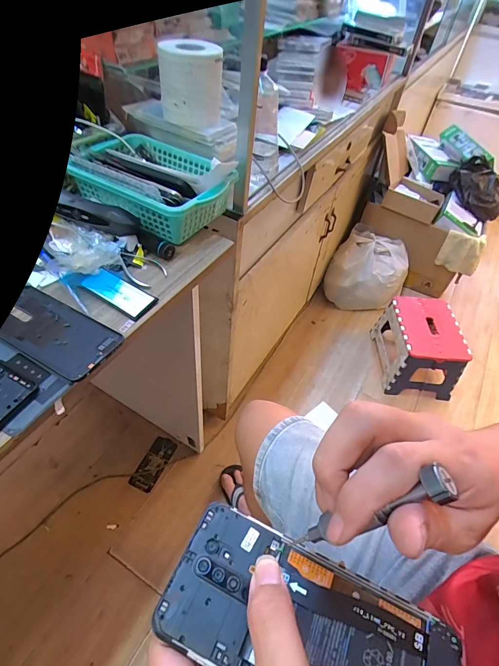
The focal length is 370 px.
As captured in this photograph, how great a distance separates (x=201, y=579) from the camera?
0.209m

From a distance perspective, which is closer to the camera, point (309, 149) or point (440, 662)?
point (440, 662)

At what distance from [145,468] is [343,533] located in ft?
3.254

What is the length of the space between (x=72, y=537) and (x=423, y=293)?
1.577 m

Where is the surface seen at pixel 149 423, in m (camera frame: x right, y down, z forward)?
(-0.309, 0.281, 1.156)

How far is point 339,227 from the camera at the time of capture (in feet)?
4.356

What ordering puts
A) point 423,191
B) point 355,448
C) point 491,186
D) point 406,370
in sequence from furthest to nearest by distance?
point 423,191 > point 491,186 > point 406,370 > point 355,448

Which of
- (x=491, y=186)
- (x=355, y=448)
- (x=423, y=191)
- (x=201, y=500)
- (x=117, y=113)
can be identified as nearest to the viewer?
(x=355, y=448)

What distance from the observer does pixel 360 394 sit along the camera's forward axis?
1.295 metres

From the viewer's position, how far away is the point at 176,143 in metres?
0.651

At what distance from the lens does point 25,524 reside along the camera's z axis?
37.09 inches

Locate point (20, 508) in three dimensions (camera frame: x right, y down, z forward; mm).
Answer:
(-594, 455, 966)

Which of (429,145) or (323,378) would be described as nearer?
(323,378)

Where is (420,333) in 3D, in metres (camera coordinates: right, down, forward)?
(0.560, 0.001, 1.221)

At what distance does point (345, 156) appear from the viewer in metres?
1.083

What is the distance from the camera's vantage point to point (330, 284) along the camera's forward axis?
1.529 meters

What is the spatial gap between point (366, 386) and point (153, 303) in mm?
1032

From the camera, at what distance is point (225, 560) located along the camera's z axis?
0.711 ft

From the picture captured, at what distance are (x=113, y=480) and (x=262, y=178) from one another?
34.54 inches

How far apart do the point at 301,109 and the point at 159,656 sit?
1078 millimetres

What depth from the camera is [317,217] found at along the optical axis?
1.110 m

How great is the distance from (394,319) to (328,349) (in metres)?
0.282

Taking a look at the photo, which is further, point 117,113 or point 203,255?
point 117,113
